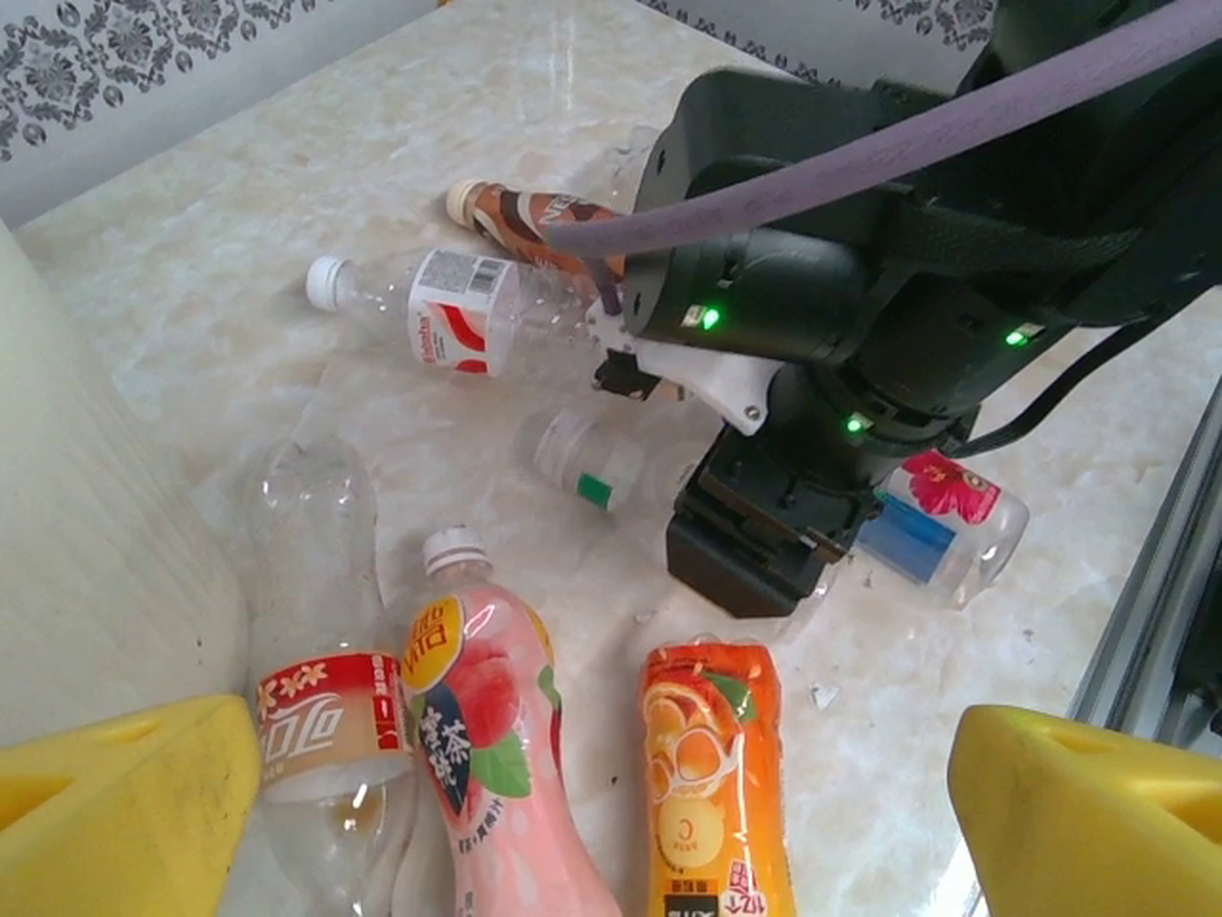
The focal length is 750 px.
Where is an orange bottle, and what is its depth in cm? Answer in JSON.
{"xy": [713, 784], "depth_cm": 29.6}
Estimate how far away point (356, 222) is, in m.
0.537
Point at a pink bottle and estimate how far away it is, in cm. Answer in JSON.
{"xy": [478, 747], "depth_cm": 29.0}
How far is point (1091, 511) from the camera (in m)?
0.439
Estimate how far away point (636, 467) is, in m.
0.432
